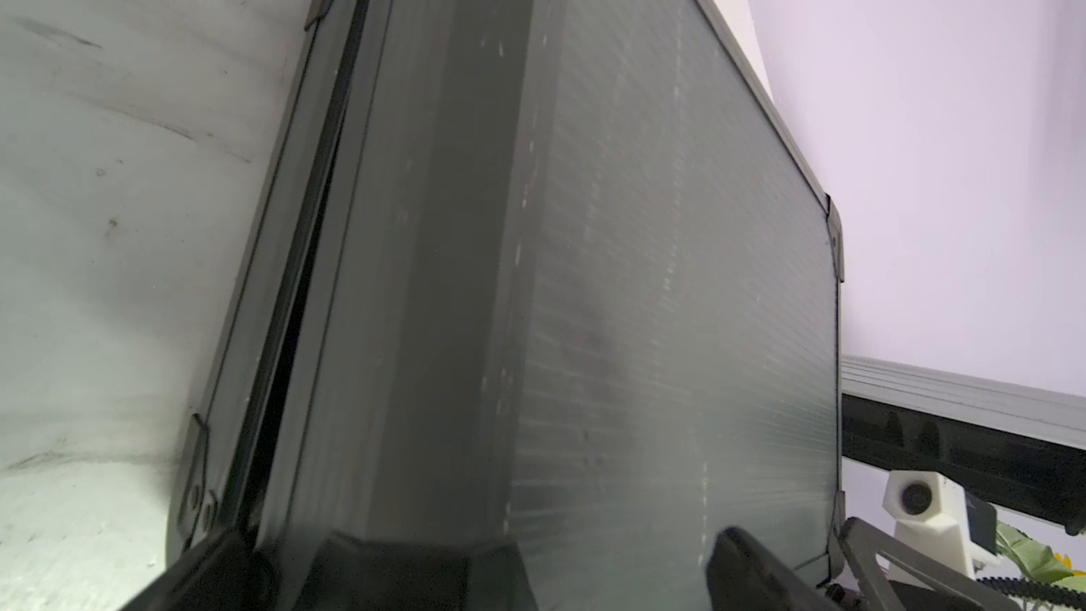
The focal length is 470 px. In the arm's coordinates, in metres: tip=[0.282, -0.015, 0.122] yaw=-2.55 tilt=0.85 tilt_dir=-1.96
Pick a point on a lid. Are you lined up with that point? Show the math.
Lid: pixel (623, 239)
Spot straight below the gripper: (487, 553)
Error right in the image ≈ 0.053 m
Error up in the image ≈ 0.062 m
Image right, in the arm's axes = (cos(yaw), sin(yaw)) = (cos(-2.55), sin(-2.55)) = (-0.830, -0.558)
Image up, in the arm's axes = (-sin(yaw), cos(yaw)) = (0.558, -0.830)
Move = error right × image right + error up × image up = 0.053 × (-0.830, -0.558) + 0.062 × (0.558, -0.830) = (-0.009, -0.081) m
Target = tip + move = (0.282, -0.015) + (-0.009, -0.081) = (0.273, -0.096) m
Length of the move = √((-0.009)² + (-0.081)²) = 0.081 m
Lined up (within 0.02 m)? 0.081 ≥ 0.02, so no
